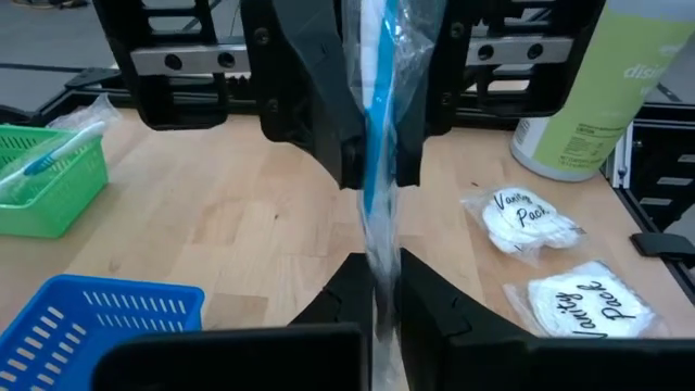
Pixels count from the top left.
From the camera's viewpoint, is the spot at (151, 313) closer in than the spot at (168, 76)? Yes or no?
No

Does the camera see the spot at (191, 231) at a greater distance than the spot at (497, 188)? Yes or no?
No

Report the depth value at the spot at (175, 141). Use inches. Tell me briefly.
The spot at (175, 141) is at a depth of 17.7 in.

How far are the spot at (263, 213) and the spot at (168, 76) from each other (inches)? Answer in a sentence.
Going straight from the spot at (263, 213) to the spot at (168, 76) covers 9.1 in.

Do you think the spot at (263, 213) or the spot at (408, 344) is closer to the camera? Answer in a sentence.
Of the spot at (263, 213) and the spot at (408, 344), the shallower in depth is the spot at (408, 344).

Next, the distance between the spot at (497, 188) and the spot at (191, 231). Use inches. Answer in a sentence.
The distance separating the spot at (497, 188) and the spot at (191, 231) is roughly 13.2 in.

Give the 3D distance separating the spot at (151, 313) and the spot at (175, 141). Use inches. Answer in a sentence.
A straight line from the spot at (151, 313) to the spot at (175, 141) would be 10.3 in long.

